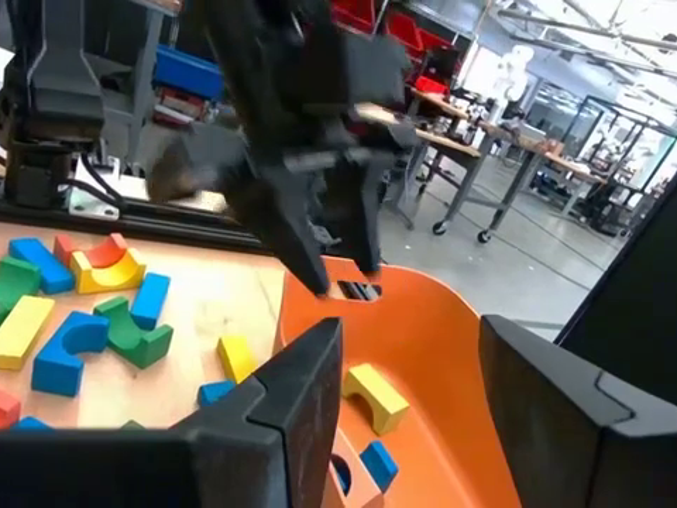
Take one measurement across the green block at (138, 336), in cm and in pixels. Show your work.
Real span ≈ 6.9 cm
Edge pixels: (94, 308), (165, 354)
Span in pixels = √((165 - 94)² + (354 - 308)²) = 85 px
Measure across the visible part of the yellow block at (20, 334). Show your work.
Real span ≈ 2.7 cm
Edge pixels: (2, 325), (34, 341)
Span in pixels = √((34 - 2)² + (341 - 325)²) = 36 px
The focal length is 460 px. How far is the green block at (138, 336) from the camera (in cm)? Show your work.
Depth = focal length · real span / span in pixels = 460 · 6.9 / 85 = 37.3 cm
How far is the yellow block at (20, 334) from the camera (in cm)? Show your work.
Depth = focal length · real span / span in pixels = 460 · 2.7 / 36 = 34.5 cm
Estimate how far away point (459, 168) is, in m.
4.22
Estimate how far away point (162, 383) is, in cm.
36.8
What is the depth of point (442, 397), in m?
0.44
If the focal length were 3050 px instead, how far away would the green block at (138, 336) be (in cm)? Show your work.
Depth = focal length · real span / span in pixels = 3050 · 6.9 / 85 = 247.6 cm
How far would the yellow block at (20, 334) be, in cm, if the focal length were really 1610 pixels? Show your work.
Depth = focal length · real span / span in pixels = 1610 · 2.7 / 36 = 120.8 cm
